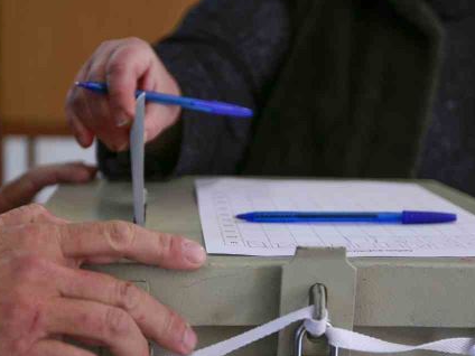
Q: i need the depth for the blue ballpoint pen at (x=348, y=217)
(in centimetres) Return JSON.
A: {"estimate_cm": 81.1}
Q: wondering how long the blue ballpoint pen at (x=348, y=217) is
(in centimetres) Return JSON.
A: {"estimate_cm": 14.9}
Q: Can you tell how far the white paper slip at (x=344, y=235) is from the camera? (in centimetres) Return JSON.
A: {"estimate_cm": 76.2}
